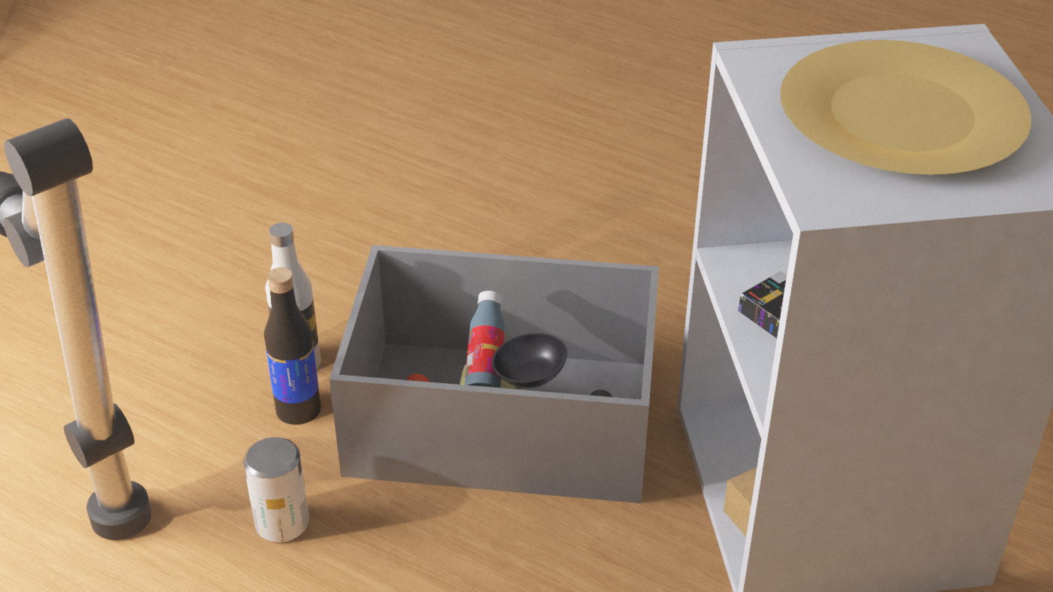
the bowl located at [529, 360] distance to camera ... 5.9 feet
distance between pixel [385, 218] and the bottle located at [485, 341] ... 1.6 feet
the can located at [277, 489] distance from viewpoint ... 5.5 feet
